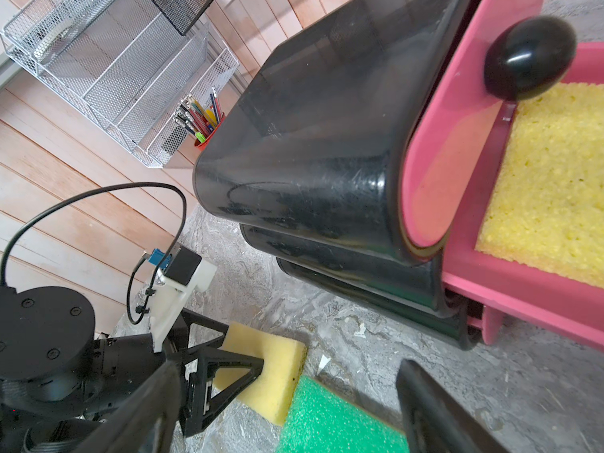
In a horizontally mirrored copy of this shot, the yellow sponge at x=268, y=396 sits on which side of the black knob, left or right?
Right.
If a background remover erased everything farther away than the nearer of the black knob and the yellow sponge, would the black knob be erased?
No.
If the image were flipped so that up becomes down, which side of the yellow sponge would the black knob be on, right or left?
Right.
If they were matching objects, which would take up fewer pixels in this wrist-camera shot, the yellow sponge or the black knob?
The yellow sponge.
